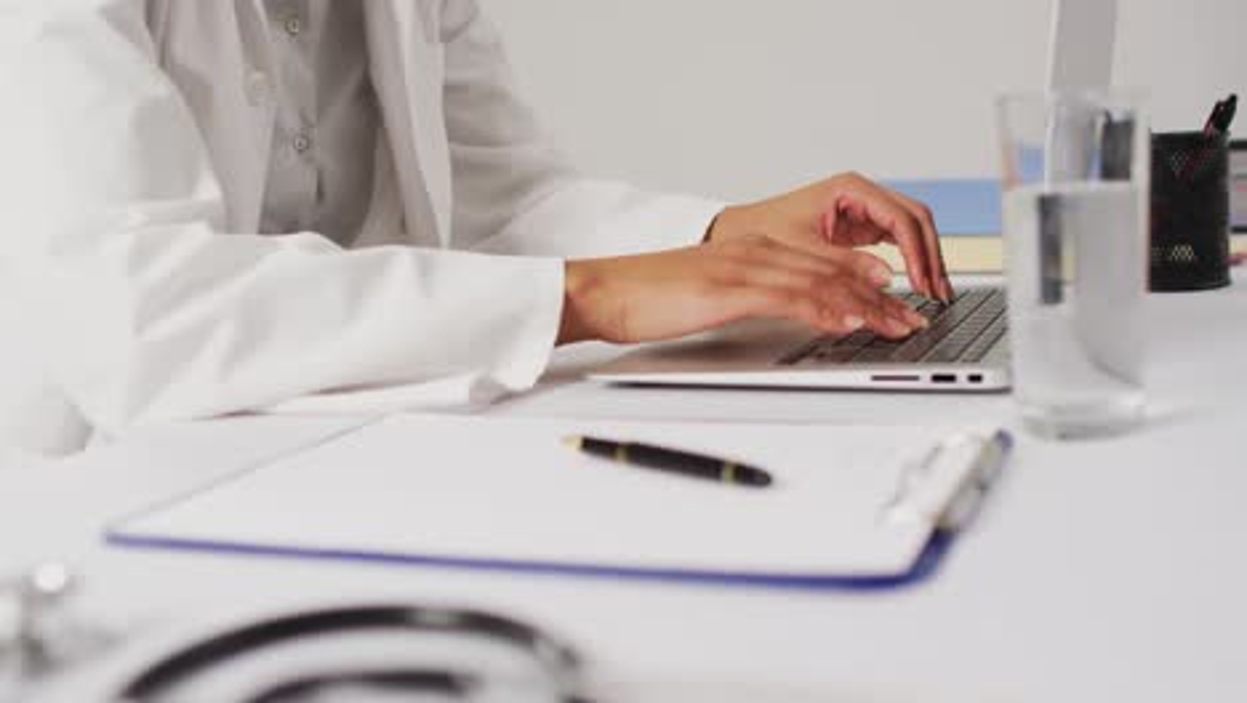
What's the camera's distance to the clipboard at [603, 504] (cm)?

The camera is 79.5 cm from the clipboard at [603, 504].

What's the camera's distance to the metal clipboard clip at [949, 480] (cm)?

The camera is 78.5 cm from the metal clipboard clip at [949, 480].

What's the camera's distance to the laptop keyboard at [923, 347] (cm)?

The camera is 106.8 cm from the laptop keyboard at [923, 347].

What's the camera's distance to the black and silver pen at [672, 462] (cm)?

The camera is 82.9 cm from the black and silver pen at [672, 462].

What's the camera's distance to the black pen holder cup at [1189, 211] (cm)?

The camera is 127.6 cm from the black pen holder cup at [1189, 211].

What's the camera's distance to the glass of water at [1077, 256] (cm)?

The camera is 88.3 cm from the glass of water at [1077, 256].

